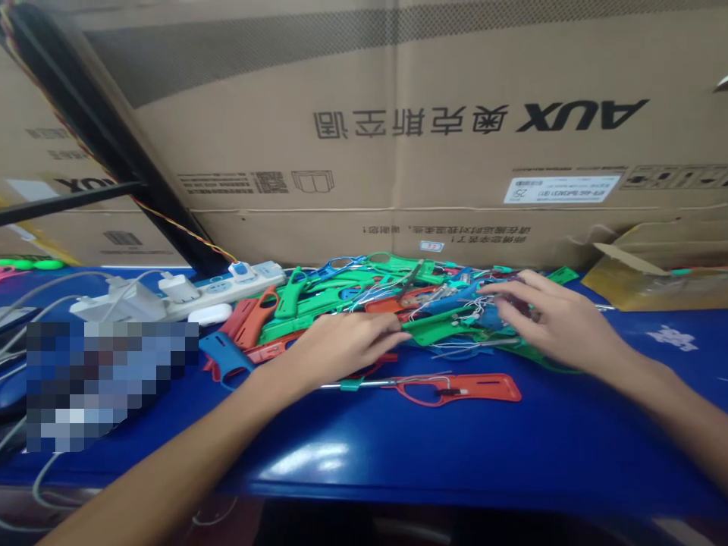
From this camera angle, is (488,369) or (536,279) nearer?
(536,279)

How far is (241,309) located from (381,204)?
31.8 centimetres

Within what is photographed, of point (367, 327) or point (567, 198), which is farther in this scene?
point (567, 198)

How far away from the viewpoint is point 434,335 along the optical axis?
0.32m

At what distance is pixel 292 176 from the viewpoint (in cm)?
37.0

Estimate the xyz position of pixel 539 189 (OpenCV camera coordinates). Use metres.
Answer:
(0.257, -0.162, 0.338)

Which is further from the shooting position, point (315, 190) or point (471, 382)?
point (315, 190)

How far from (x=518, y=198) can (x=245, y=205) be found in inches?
17.19

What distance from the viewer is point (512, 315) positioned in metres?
0.24

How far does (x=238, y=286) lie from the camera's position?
443 mm

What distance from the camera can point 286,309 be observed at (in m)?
0.38

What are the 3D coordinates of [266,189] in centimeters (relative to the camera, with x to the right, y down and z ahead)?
(-15.0, -17.4, 39.4)

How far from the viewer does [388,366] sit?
298 mm

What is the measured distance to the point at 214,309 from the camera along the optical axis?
0.41 metres

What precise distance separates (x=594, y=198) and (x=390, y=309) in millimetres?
376

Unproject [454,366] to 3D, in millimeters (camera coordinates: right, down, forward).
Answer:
(113, 154, 294)

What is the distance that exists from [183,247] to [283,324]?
292 millimetres

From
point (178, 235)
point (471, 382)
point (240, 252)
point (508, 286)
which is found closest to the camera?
point (508, 286)

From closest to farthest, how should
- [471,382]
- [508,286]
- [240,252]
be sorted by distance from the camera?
1. [508,286]
2. [471,382]
3. [240,252]

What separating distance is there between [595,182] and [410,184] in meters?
0.26

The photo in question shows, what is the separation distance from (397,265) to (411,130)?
0.27 metres

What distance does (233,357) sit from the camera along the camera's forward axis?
32.2 centimetres

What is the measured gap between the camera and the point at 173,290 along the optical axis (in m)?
0.40
